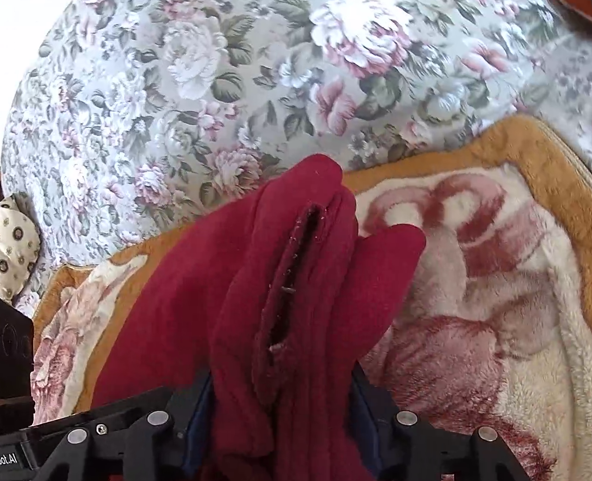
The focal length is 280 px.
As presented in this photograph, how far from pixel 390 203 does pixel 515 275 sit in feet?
0.43

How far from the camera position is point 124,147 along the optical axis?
0.41 m

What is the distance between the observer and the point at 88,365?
28.8 cm

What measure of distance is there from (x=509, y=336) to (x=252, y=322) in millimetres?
147

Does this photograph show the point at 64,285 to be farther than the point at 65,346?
Yes

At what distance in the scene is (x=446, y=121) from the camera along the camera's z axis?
27.5 cm

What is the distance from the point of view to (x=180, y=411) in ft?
0.24

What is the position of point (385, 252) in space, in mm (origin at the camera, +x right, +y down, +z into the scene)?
(38, 4, 116)

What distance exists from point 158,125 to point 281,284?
39.2 cm

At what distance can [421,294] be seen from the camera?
0.573ft

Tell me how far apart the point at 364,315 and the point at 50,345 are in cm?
63.1

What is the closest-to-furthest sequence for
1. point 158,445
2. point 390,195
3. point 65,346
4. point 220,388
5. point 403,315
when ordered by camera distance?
point 158,445 → point 220,388 → point 403,315 → point 390,195 → point 65,346

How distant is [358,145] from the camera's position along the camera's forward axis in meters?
0.32

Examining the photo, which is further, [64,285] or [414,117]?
[64,285]

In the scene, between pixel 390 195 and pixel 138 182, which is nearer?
pixel 390 195

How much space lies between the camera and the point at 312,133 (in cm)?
32.8

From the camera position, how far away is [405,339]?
0.16 meters

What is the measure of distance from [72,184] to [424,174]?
654mm

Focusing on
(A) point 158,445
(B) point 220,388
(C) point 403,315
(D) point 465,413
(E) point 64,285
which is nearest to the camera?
(A) point 158,445

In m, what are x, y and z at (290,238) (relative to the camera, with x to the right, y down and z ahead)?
(-0.002, -0.001, 0.108)

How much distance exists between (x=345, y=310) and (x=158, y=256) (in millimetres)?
388

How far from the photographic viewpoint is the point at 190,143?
0.37m

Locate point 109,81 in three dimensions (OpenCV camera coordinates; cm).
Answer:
(-31.0, -29.7, 36.3)
